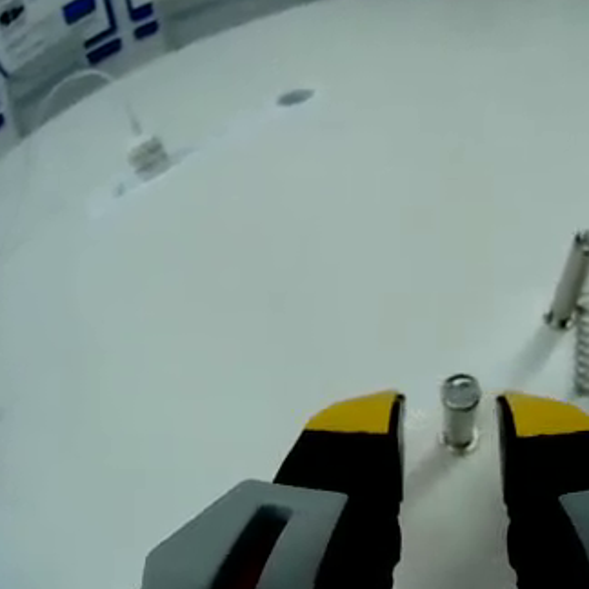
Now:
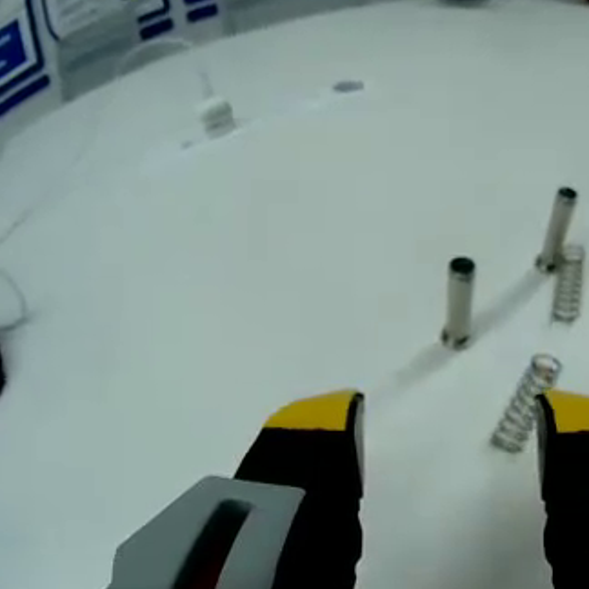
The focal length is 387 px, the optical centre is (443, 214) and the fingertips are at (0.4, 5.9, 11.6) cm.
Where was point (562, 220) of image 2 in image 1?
[581, 272]
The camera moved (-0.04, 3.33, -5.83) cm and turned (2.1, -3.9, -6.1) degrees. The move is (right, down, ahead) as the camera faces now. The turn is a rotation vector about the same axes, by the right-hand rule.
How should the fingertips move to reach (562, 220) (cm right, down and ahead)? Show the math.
In image 1: (581, 272)
Lens distortion: small
Without the rotation = (581, 272) rotated by (-2.1, 3.9, 6.1) degrees = (604, 305)
Parallax in y = 305 - 220 = 85 px
Pixels from centre = 305 - 214 = 91 px
Depth = (focal length * move down - pixels from centre * move ahead) / parallax = (387 * 3.33 - 91 * (-5.83)) / 85 = (1288.71 - (-530.53)) / 85 = 1819.24 / 85 = 21.4 cm
Right of the camera ~ 6.8 cm
Down from the camera ~ 0.3 cm
Offset = (right, down, depth) - fingertips = (6.8, 0.3, 21.4) - (0.4, 5.9, 11.6) = (6.4, -5.6, 9.8) cm
Between the fingers? no
